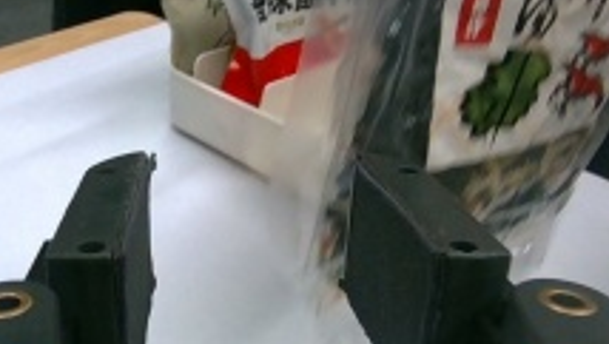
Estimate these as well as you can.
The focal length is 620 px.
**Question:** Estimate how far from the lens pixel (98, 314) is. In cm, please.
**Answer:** 7.6 cm

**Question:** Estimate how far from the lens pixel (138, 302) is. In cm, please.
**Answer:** 8.7 cm

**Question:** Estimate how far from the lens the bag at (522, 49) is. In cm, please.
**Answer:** 20.7 cm

